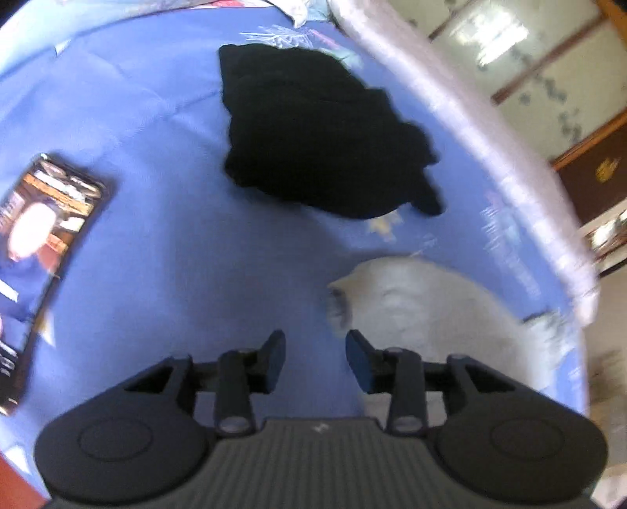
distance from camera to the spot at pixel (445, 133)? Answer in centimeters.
66 cm
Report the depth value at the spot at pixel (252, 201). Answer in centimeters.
23 cm
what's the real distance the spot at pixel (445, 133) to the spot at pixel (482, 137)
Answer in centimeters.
12 cm
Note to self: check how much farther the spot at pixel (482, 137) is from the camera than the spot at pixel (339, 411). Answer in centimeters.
46 cm
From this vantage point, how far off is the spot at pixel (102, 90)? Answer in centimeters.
18 cm
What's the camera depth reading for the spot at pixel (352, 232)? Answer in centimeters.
29 cm
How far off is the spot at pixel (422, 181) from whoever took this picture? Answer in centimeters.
37 cm
